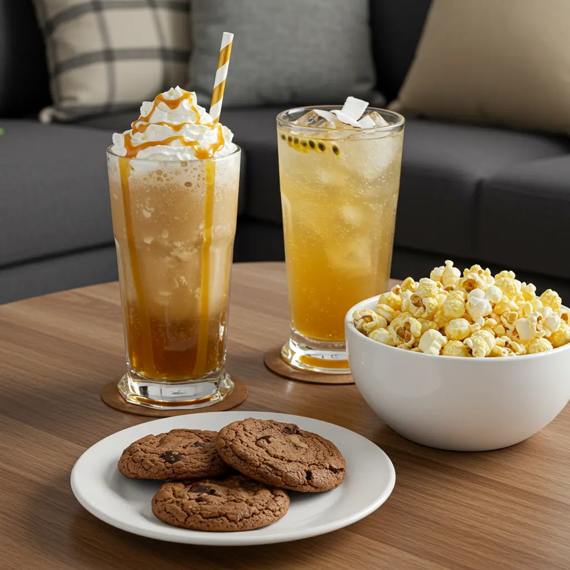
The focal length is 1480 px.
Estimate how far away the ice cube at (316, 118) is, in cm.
100.3
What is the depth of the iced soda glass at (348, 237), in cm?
101.4
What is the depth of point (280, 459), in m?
0.821
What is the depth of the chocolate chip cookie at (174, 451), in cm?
82.6
